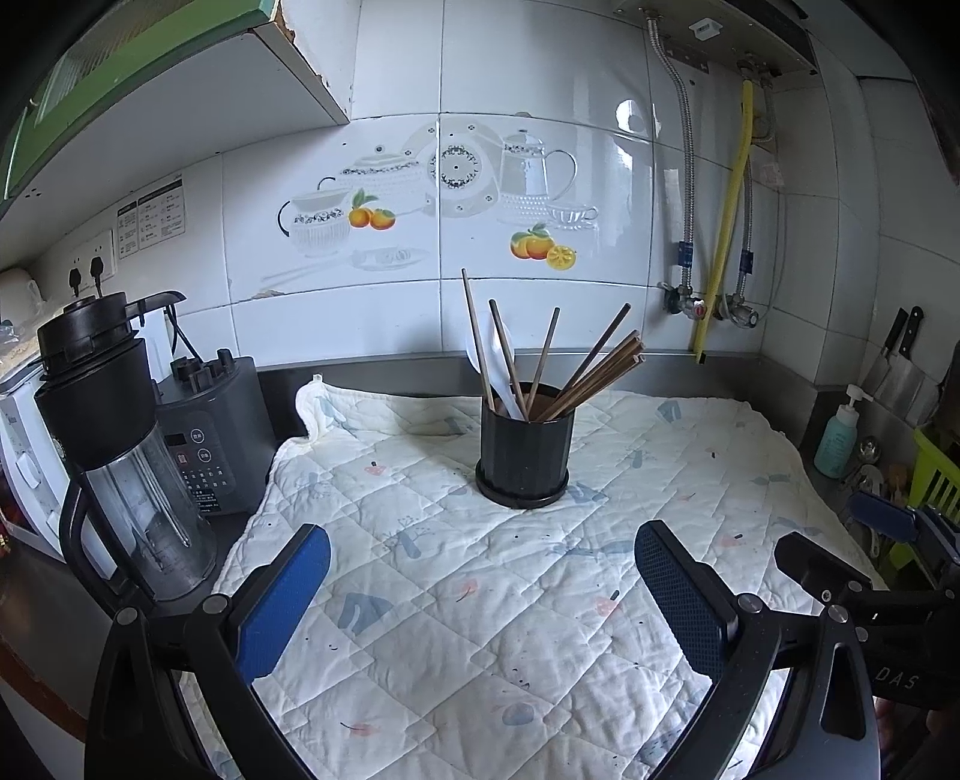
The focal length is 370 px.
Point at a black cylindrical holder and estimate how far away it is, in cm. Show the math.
Pixel: (521, 467)
Edges: (480, 453), (567, 461)
Span in the image = sqrt((567 - 480)^2 + (461 - 453)^2) = 87 px
True span ≈ 9.8 cm
Distance = focal length * true span / span in the image = 370 * 9.8 / 87 = 41.7 cm
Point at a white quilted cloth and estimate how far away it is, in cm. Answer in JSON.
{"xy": [468, 638], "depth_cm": 26.3}
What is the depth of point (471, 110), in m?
0.382
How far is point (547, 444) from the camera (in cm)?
37.7
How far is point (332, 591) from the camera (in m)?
0.295
